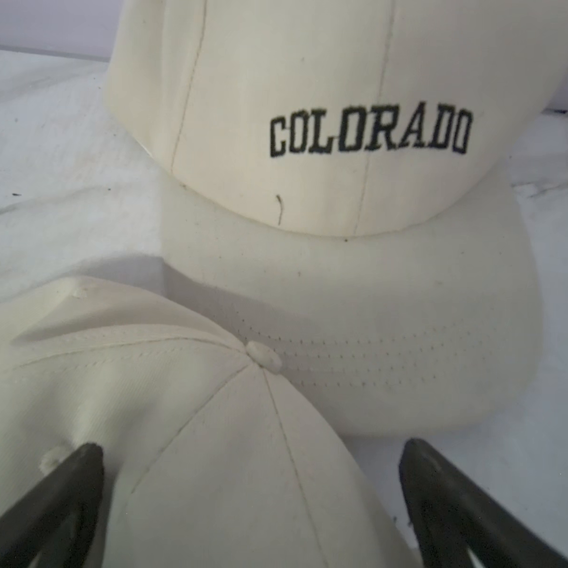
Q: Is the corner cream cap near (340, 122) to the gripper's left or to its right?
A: right
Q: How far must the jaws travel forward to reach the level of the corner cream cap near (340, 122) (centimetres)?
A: 6.2
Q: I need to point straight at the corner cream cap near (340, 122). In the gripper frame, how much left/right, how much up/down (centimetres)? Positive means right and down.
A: 3.1, -8.3
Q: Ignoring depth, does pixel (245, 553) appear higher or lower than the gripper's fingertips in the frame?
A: lower
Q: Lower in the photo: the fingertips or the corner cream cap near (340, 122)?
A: the fingertips
